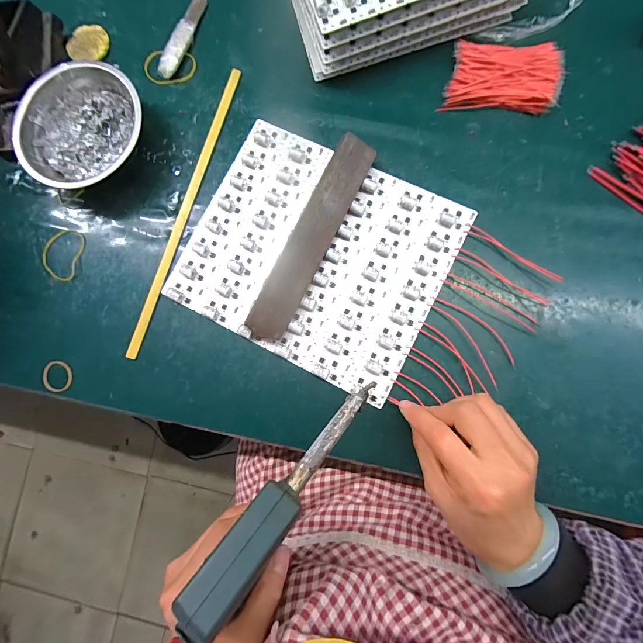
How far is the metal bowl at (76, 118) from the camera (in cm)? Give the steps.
Edges: (11, 126), (141, 125)
True size ≈ 13.2 cm
Size in pixels = sqrt((141 - 11)^2 + (126 - 125)^2) = 130 px
Focal length ≈ 330 px
Distance = focal length * true size / size in pixels = 330 * 13.2 / 130 = 33.5 cm
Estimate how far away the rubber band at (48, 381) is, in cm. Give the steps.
Edges: (57, 360), (57, 393)
True size ≈ 3.3 cm
Size in pixels = 393 - 360 = 33 px
Distance = focal length * true size / size in pixels = 330 * 3.3 / 33 = 33.0 cm
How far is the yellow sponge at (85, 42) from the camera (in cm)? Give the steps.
Edges: (66, 44), (110, 44)
True size ≈ 4.9 cm
Size in pixels = 110 - 66 = 44 px
Distance = focal length * true size / size in pixels = 330 * 4.9 / 44 = 36.8 cm
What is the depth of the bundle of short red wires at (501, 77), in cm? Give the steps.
Edges: (451, 76), (563, 80)
True size ≈ 10.8 cm
Size in pixels = sqrt((563 - 451)^2 + (80 - 76)^2) = 112 px
Distance = focal length * true size / size in pixels = 330 * 10.8 / 112 = 31.8 cm
